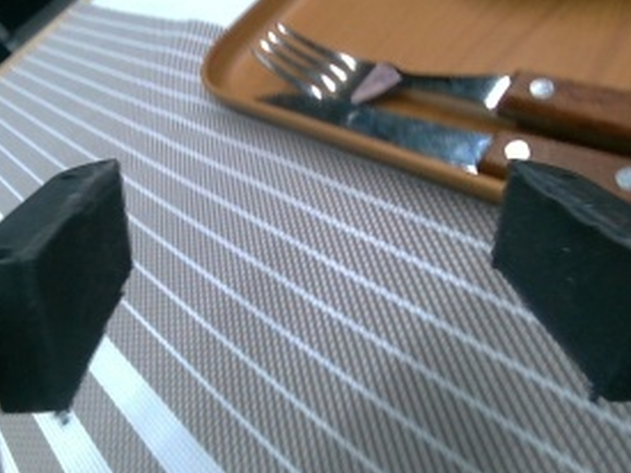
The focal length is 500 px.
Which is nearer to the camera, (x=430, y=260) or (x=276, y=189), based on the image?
(x=430, y=260)

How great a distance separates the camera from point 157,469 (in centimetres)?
13.5

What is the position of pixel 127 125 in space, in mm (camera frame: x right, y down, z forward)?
(-96, -57, 248)

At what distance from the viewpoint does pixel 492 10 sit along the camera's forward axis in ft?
0.615

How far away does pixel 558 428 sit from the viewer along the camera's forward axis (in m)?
0.109

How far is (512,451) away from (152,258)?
0.133 m

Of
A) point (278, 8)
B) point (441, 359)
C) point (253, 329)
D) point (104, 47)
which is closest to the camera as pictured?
point (441, 359)

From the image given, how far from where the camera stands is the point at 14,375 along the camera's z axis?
0.070 m

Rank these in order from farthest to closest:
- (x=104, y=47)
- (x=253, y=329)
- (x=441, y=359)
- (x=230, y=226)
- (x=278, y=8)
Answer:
(x=104, y=47) → (x=278, y=8) → (x=230, y=226) → (x=253, y=329) → (x=441, y=359)

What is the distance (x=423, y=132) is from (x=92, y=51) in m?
0.259

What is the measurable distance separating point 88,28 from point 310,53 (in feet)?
0.743

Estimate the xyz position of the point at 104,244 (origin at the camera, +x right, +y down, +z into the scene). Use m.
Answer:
(-0.039, 0.001, 0.090)

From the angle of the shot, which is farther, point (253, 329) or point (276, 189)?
point (276, 189)

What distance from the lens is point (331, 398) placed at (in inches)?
5.10

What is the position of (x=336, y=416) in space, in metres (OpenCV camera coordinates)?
(0.005, 0.045, 0.127)

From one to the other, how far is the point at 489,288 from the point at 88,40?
327mm

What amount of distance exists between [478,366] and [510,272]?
0.030 m

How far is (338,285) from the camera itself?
14.8cm

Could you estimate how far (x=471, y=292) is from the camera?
0.436 ft

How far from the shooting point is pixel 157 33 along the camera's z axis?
301mm

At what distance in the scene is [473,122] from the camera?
6.31 inches

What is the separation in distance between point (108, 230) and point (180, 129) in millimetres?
146

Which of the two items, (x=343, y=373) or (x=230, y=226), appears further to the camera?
(x=230, y=226)
